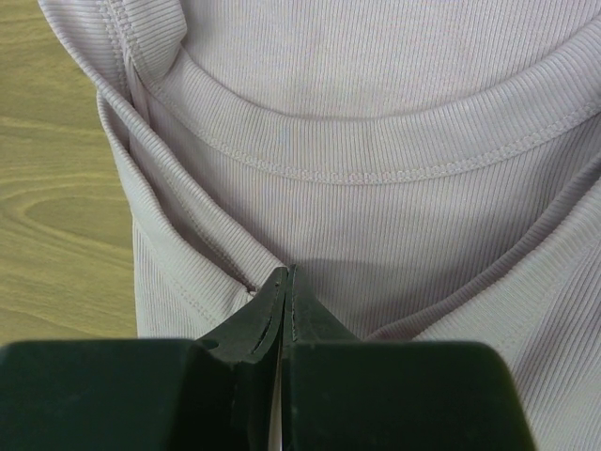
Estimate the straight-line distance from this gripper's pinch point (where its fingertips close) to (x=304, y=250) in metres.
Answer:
0.012

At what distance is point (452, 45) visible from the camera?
0.410 feet

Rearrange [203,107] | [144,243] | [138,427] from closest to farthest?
[138,427]
[203,107]
[144,243]

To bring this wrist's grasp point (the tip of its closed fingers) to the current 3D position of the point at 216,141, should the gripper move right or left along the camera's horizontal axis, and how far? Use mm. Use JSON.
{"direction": "left", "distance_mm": 31}

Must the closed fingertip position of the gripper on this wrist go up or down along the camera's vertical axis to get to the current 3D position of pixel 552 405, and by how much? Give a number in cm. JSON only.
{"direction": "down", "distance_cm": 4.3}

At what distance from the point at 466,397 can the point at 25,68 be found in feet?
0.795

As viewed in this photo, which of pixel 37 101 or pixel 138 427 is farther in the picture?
pixel 37 101

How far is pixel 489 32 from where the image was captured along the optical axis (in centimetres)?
12.1

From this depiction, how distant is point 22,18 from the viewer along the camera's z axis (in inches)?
7.24

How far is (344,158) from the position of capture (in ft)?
0.466

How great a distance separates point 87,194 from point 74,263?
0.041 metres

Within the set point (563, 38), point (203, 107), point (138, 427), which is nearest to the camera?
point (138, 427)

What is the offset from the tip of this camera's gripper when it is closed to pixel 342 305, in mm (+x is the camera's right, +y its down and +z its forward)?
(21, 12, 2)

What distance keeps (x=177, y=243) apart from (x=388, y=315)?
0.089 metres

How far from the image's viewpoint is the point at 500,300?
123 mm

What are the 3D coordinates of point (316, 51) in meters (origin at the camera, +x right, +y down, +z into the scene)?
(0.005, -0.066, 0.138)

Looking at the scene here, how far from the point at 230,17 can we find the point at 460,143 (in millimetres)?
102

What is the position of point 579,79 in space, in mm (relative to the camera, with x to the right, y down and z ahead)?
(86, -46, 114)

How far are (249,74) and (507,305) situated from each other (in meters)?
0.128

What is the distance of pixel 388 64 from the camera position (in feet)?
0.432

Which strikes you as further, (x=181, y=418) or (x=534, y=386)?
(x=534, y=386)

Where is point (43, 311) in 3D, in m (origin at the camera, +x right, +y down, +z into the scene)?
(-0.154, 0.049, 0.218)

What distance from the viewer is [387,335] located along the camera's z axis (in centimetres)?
14.5

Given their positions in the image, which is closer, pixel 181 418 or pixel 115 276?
pixel 181 418

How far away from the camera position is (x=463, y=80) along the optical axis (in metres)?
0.126

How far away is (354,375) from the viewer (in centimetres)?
3.2
